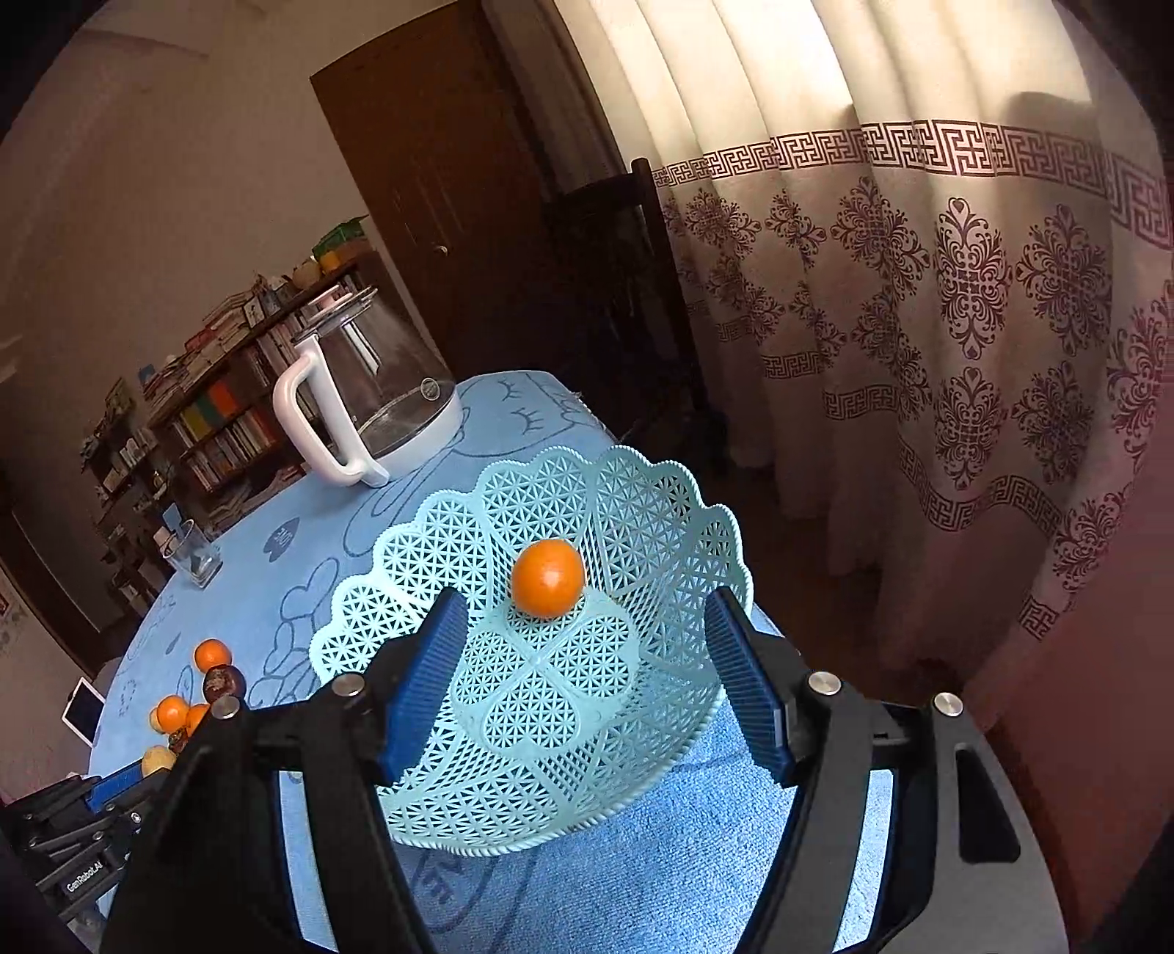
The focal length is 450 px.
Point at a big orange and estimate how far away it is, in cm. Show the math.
Position in the image: (548, 577)
Opposite edges: (548, 539), (548, 618)
Apparent span = 618 − 539 = 79 px
True span ≈ 4.1 cm
Depth = focal length × true span / apparent span = 450 × 4.1 / 79 = 23.4 cm
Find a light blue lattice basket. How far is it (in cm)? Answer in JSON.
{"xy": [560, 717], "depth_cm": 18.5}
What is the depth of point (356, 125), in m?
1.321
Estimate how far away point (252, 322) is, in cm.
153.6
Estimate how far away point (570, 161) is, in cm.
125.5
